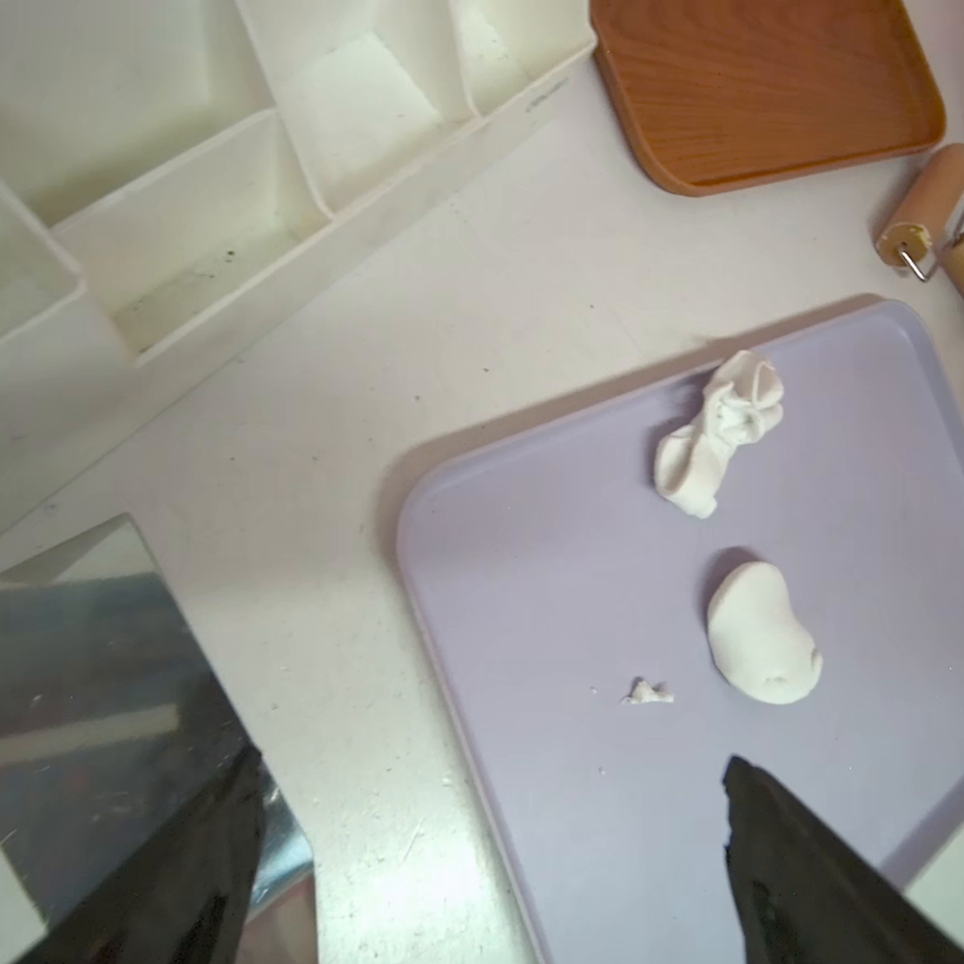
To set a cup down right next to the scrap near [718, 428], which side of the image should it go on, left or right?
right
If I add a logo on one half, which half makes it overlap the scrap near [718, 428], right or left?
right
